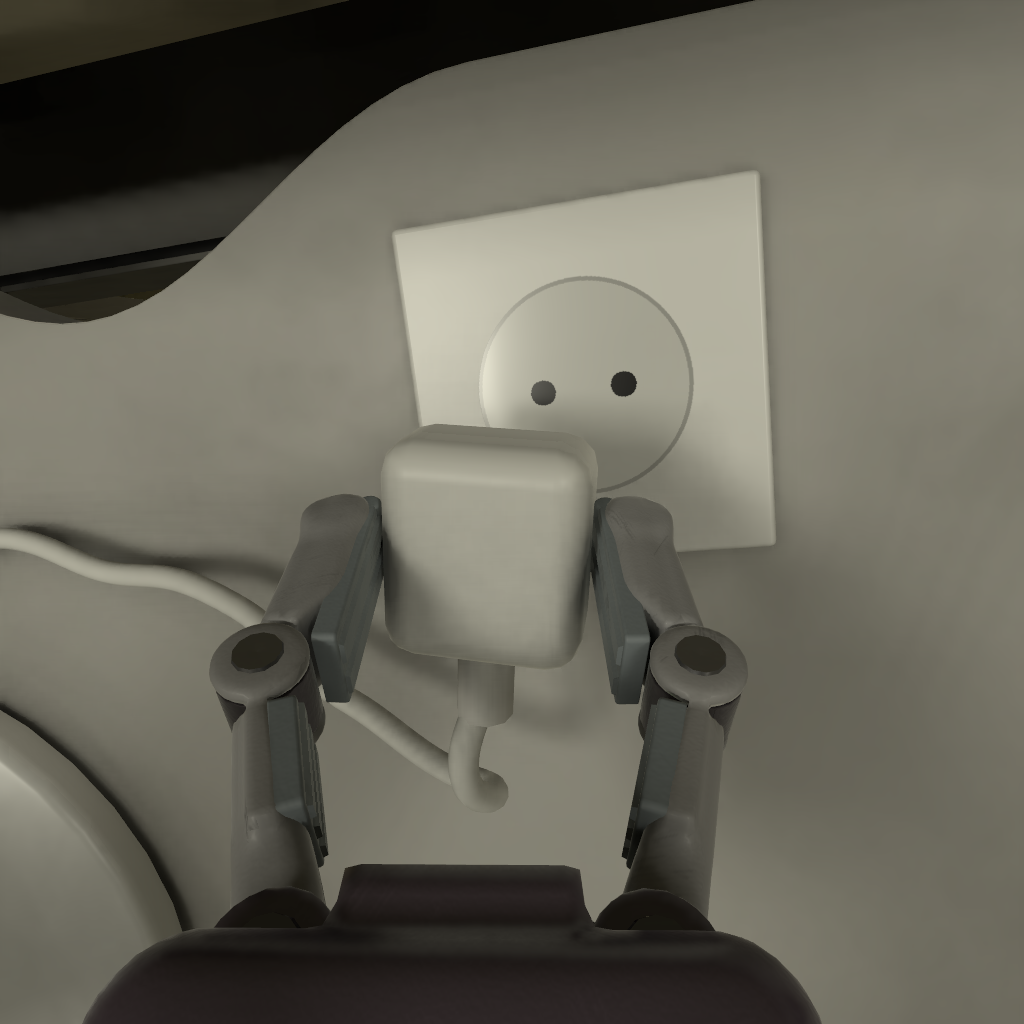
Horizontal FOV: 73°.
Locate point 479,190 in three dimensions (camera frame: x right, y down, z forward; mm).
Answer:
(-8, -75, 161)

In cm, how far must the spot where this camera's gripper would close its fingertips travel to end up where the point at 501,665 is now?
2.1

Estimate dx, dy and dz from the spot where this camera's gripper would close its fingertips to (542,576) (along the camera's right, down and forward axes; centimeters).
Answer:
(0.9, 0.2, -0.7)

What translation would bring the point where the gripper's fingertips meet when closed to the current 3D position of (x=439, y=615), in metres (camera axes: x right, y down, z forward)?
(-0.008, 0.009, -0.001)

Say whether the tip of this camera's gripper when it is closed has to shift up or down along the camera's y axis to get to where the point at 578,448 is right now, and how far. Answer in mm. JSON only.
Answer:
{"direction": "up", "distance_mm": 20}

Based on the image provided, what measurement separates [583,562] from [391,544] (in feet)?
0.106

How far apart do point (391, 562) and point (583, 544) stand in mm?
33

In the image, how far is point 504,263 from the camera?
0.161 m

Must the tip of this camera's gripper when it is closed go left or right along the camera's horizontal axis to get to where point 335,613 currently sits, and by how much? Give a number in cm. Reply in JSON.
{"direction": "left", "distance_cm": 2.1}

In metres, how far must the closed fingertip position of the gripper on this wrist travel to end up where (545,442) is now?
0.023

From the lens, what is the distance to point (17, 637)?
0.214m

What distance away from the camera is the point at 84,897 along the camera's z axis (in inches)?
8.21

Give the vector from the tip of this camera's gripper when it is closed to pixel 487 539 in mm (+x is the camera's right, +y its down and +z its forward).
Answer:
(0, -4, -7)

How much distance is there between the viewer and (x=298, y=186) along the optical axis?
0.553 feet

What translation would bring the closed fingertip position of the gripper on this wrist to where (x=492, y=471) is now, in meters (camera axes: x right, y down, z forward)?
(0.001, -0.015, -0.010)

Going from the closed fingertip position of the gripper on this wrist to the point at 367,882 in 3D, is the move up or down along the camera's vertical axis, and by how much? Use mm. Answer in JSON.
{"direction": "down", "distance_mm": 24}

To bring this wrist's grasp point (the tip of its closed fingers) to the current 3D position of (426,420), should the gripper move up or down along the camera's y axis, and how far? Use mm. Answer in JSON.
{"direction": "up", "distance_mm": 32}

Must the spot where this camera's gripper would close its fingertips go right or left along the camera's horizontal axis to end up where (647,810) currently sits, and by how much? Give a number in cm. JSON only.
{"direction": "right", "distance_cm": 1.9}

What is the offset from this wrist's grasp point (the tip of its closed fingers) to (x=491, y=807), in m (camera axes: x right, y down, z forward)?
(0.000, 0.051, 0.021)

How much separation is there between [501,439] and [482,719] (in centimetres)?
5.3
